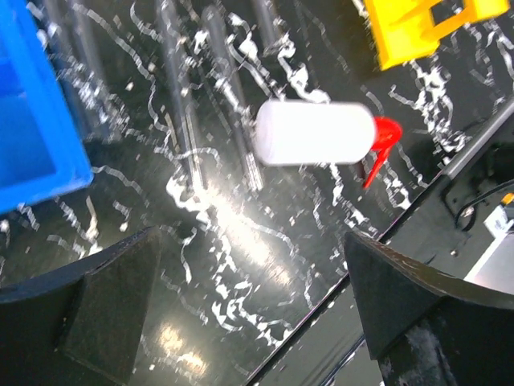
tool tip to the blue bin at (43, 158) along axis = 106 mm.
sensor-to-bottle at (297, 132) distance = 276 mm.
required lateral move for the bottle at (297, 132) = Right.
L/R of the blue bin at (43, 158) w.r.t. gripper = Left.
